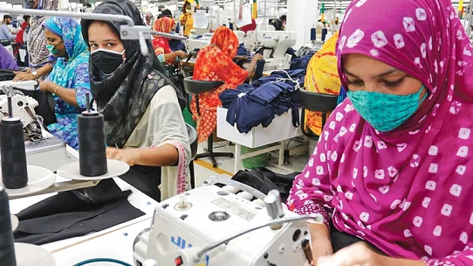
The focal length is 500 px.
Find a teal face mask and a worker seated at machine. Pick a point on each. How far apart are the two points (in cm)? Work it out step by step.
Teal face mask: pixel (385, 108), depth ≈ 97.6 cm
Worker seated at machine: pixel (426, 177), depth ≈ 100.4 cm
Offset in the image plane ≈ 16.0 cm
Depth offset = 100.4 - 97.6 = 2.8 cm
Straight-line distance = √(offset in the image plane² + depth offset²) = √(16.0² + 2.8²) = 16.2 cm
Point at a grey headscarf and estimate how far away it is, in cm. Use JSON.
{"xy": [126, 80], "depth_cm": 168.5}
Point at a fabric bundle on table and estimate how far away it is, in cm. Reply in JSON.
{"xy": [260, 102], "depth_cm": 303.4}
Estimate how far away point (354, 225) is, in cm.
112.9
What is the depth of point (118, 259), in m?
1.184
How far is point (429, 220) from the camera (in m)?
1.011
